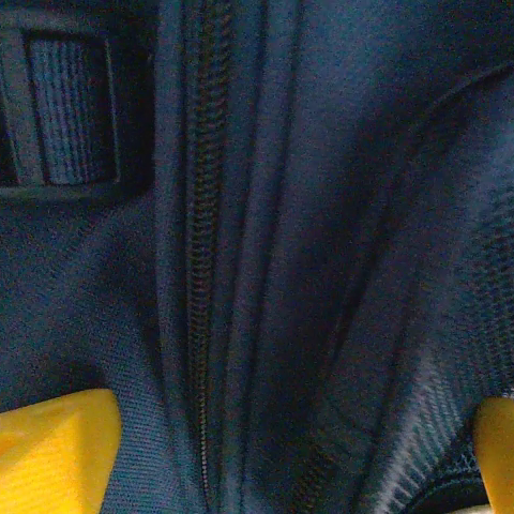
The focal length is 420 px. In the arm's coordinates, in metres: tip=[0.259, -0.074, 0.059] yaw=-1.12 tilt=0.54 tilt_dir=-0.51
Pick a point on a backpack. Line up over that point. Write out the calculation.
Backpack: at (312, 227)
Where the gripper would land: (288, 405)
Offset right in the image ≈ 0.001 m
Offset up in the image ≈ 0.042 m
Image right, in the arm's axes = (cos(yaw), sin(yaw)) = (cos(-1.12), sin(-1.12)) = (0.436, -0.900)
Image up, in the arm's axes = (-sin(yaw), cos(yaw)) = (0.900, 0.436)
Move = offset right * image right + offset up * image up = 0.001 * (0.436, -0.900) + 0.042 * (0.900, 0.436) = (0.038, 0.017) m
Goal = tip + move = (0.259, -0.074) + (0.038, 0.017) = (0.297, -0.057) m
Distance to move = sqrt(0.038^2 + 0.017^2) = 0.042 m
Already lined up (within 0.02 m)? 0.042 >= 0.02, so no
